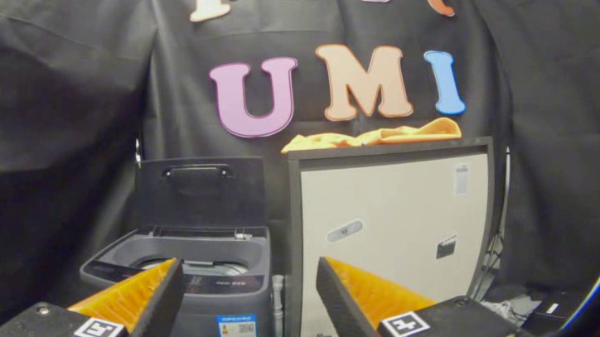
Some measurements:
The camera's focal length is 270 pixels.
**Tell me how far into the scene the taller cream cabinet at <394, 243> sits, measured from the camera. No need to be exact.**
I'd say 38 centimeters.

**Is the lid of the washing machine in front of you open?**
Yes, the lid is standing open.

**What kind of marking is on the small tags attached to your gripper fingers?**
A black-and-white square pattern

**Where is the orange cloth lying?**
On top of the cream cabinet

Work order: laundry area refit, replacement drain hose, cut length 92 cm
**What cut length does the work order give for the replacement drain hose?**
The work order gives a cut length of 92 cm.

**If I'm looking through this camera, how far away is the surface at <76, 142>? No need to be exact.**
About 49 centimeters.

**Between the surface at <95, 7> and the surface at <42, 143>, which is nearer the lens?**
I'd say the surface at <42, 143>.

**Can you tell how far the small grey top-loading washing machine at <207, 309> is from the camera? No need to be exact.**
Estimated at 36 centimeters.

